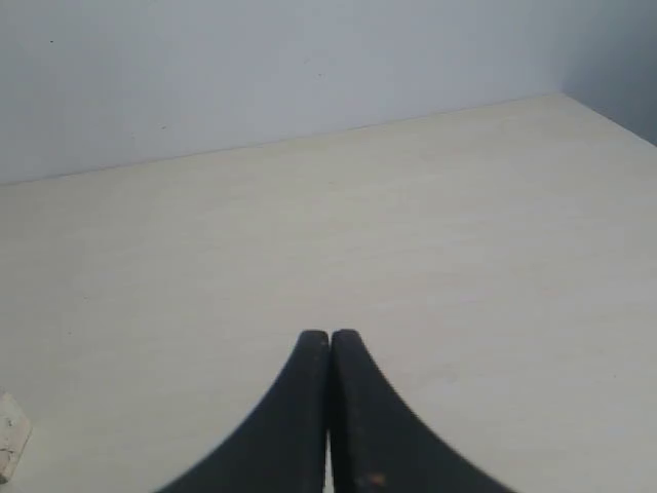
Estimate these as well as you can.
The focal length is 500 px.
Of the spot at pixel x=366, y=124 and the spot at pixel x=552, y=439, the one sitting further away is the spot at pixel x=366, y=124.
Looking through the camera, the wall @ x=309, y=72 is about 26 inches away.
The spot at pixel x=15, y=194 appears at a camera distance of 25 inches.
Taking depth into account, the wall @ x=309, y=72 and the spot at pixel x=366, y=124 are 4 inches apart.
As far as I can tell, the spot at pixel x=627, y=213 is 19 inches from the camera.
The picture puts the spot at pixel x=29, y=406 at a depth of 14 inches.
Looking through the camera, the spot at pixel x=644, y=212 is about 19 inches away.
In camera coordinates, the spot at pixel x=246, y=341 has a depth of 15 inches.
